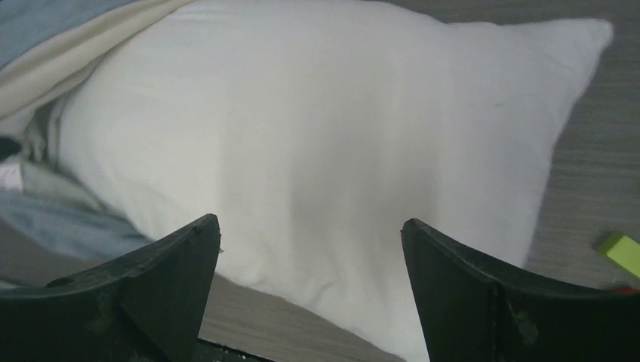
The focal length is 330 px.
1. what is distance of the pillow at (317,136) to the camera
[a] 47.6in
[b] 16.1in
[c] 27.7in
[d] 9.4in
d
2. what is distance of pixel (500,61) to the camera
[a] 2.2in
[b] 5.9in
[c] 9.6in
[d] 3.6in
c
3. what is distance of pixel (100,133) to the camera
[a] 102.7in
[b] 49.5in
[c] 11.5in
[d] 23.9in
c
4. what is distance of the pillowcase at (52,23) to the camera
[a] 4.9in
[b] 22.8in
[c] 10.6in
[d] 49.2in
c
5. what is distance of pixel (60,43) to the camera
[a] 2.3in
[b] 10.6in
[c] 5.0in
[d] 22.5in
b
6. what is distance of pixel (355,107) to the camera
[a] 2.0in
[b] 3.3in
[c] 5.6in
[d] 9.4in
d
